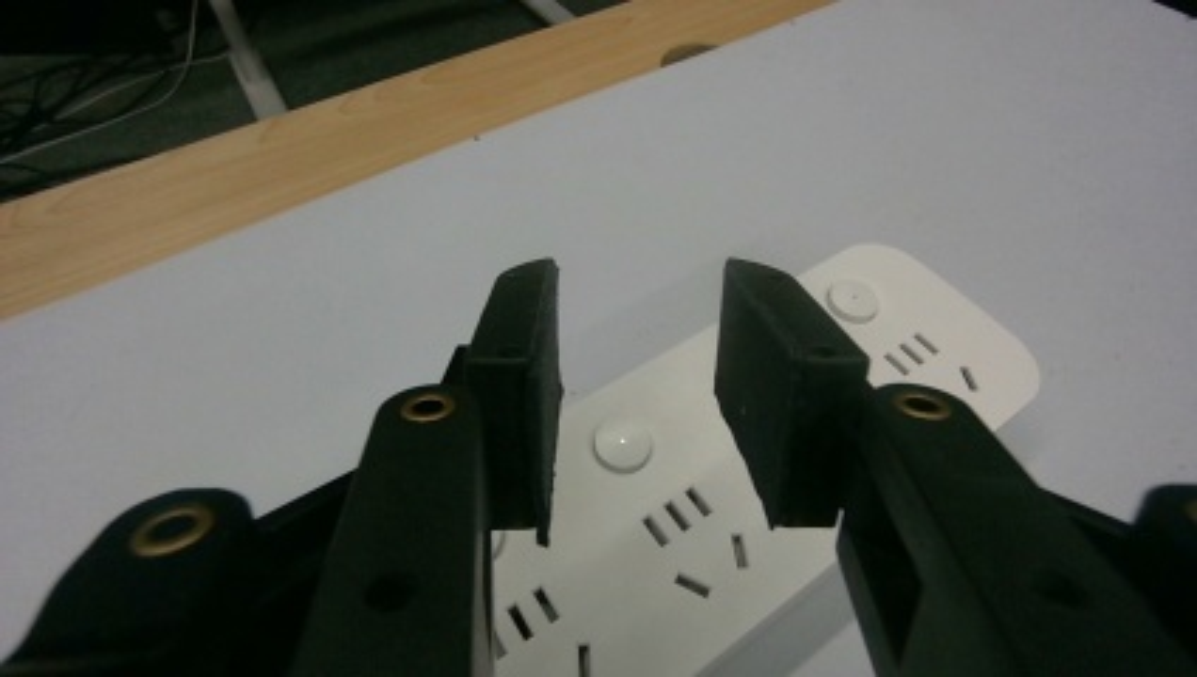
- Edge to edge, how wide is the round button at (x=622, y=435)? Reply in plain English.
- A grasp on the round button at (x=622, y=435) requires a jaw opening of about 1.4 cm.
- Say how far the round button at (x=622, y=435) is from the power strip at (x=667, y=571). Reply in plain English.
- The 3D distance between the round button at (x=622, y=435) and the power strip at (x=667, y=571) comes to 3.4 cm.
